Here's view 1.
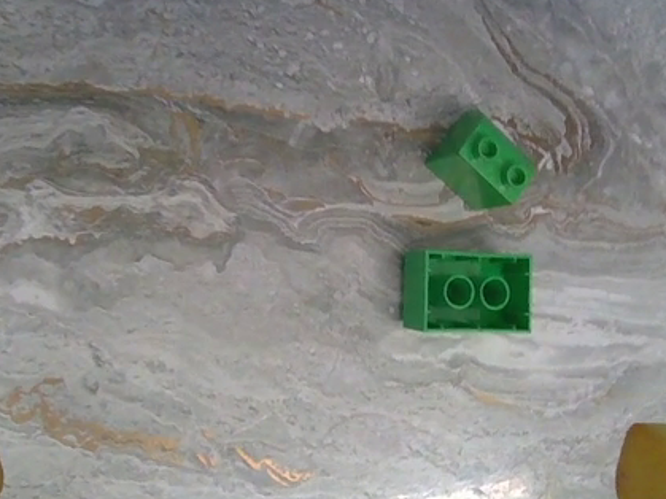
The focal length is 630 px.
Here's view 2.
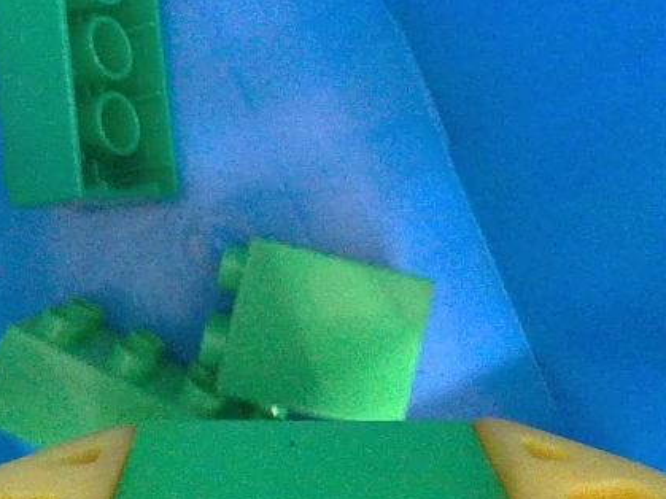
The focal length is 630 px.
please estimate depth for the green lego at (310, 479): ~7.2 cm
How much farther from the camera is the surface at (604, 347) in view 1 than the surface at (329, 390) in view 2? 16.9 cm
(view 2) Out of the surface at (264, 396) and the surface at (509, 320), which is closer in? the surface at (264, 396)
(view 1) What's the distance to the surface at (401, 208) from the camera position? ~26.5 cm
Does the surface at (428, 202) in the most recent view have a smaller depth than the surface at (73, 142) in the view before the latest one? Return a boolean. true
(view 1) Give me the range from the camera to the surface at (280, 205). ~24.9 cm
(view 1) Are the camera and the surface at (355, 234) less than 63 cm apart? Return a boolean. true
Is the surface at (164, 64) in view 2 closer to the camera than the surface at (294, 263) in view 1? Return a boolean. true
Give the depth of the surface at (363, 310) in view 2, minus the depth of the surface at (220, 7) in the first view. -11.7 cm
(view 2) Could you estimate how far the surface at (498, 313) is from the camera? ~16.1 cm
